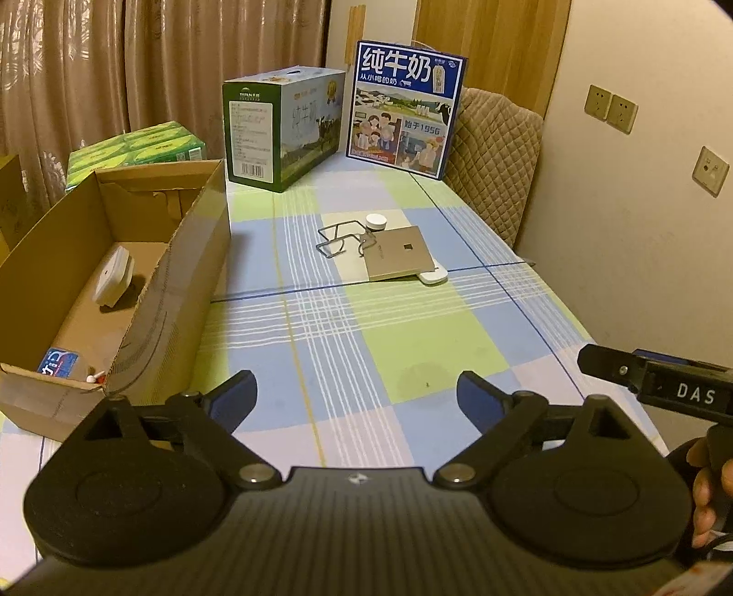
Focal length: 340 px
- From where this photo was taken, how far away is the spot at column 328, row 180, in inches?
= 25.6
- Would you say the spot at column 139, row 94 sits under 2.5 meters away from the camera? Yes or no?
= Yes
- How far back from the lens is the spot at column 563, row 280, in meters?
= 0.943
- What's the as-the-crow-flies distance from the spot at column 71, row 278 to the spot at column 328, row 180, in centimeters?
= 49.1
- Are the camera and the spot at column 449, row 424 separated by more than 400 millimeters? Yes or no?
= No
